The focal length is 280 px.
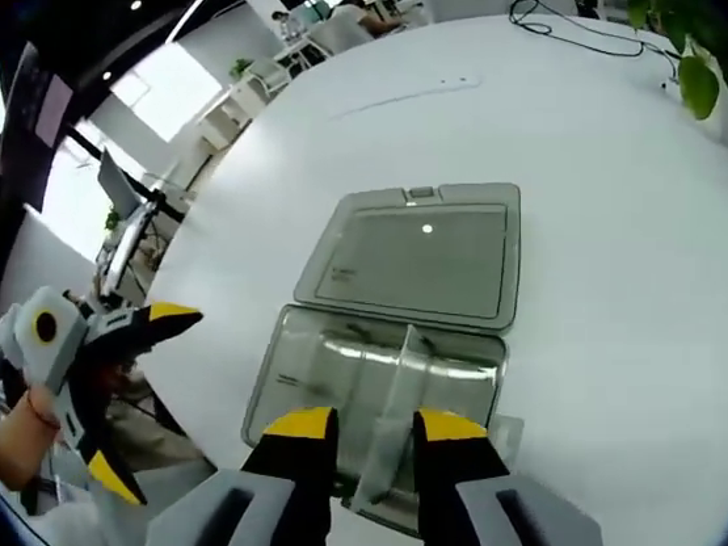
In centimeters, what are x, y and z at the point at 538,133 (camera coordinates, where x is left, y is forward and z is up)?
(-18.3, 22.6, 15.3)

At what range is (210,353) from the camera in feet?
1.01

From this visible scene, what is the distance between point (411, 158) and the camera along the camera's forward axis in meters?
0.29

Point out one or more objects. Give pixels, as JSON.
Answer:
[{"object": "upright clear divider", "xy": [395, 386]}]

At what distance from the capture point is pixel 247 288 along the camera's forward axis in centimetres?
32.5

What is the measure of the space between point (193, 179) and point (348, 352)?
5164 mm

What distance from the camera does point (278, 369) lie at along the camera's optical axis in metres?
0.20

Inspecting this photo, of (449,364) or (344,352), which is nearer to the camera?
(449,364)

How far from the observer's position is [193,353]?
0.33 m

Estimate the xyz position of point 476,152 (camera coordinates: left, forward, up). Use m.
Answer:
(-0.115, 0.252, 0.126)

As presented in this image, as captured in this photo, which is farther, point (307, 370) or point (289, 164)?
point (289, 164)

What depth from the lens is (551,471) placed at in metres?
0.10

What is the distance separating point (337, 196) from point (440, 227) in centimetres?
16.0

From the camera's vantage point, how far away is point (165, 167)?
3.57 meters

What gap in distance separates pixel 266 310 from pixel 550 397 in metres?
0.27

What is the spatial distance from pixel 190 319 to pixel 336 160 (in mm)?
282

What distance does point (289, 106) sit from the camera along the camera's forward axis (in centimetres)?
67.4

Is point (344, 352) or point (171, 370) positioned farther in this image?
point (171, 370)
